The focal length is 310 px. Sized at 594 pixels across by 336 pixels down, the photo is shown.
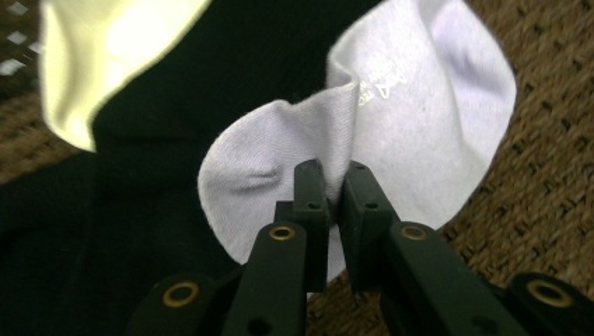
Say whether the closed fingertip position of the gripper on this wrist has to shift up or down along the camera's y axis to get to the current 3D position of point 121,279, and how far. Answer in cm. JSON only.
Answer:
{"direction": "down", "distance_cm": 2.8}

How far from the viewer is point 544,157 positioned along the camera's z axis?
0.451ft

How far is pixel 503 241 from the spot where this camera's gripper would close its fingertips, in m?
0.087

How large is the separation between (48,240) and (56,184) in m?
0.018

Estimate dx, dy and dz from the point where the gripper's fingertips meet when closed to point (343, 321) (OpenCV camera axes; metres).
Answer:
(0.010, 0.058, 0.015)

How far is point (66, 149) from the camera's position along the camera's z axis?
139 mm

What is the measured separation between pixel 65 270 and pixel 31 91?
0.098 meters

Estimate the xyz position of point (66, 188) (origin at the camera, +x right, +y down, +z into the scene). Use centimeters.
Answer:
(-7.5, 0.6, 9.7)

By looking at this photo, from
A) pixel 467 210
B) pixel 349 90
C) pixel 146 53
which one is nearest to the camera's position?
pixel 349 90

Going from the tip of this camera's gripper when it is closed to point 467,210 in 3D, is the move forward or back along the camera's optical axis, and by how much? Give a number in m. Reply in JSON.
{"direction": "forward", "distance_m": 0.020}

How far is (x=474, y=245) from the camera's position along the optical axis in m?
0.132

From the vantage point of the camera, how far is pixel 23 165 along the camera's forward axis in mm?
138

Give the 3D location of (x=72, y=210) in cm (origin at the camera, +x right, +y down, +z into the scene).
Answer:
(-7.1, 1.3, 9.6)

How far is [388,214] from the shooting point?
7.1cm

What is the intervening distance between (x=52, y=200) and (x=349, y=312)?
118 millimetres

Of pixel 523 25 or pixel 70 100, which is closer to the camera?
pixel 70 100

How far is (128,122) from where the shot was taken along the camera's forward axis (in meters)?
0.090

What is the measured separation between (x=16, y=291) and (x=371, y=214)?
112 mm

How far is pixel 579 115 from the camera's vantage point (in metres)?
0.140

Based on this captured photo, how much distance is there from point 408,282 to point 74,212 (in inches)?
3.91

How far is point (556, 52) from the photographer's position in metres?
0.144

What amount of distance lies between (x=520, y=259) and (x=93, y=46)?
20.2 cm

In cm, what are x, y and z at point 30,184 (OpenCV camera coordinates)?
(-9.6, 0.6, 10.8)

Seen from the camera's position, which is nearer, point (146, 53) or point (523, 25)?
point (146, 53)

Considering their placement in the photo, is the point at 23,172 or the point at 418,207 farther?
the point at 23,172

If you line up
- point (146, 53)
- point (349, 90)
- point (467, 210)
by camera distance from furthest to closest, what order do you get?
point (467, 210), point (146, 53), point (349, 90)

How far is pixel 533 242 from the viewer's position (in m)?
0.132
